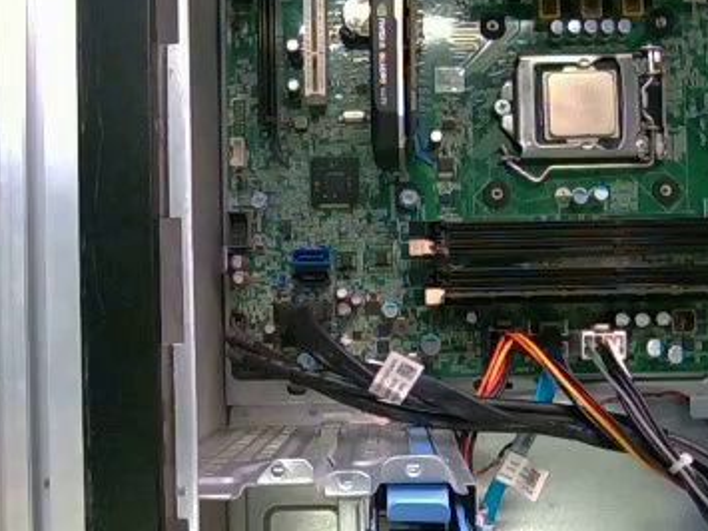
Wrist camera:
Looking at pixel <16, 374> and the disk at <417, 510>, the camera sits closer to the disk at <417, 510>.
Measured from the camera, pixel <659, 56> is 0.348 m away.
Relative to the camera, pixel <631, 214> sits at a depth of 0.345 m.
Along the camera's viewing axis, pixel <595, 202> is 0.346 m out.
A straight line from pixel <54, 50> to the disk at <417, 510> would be 0.292 m long.
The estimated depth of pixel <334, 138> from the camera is 0.354 m.
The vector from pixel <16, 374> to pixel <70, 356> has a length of 0.027 m.
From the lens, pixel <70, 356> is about 0.371 m away.
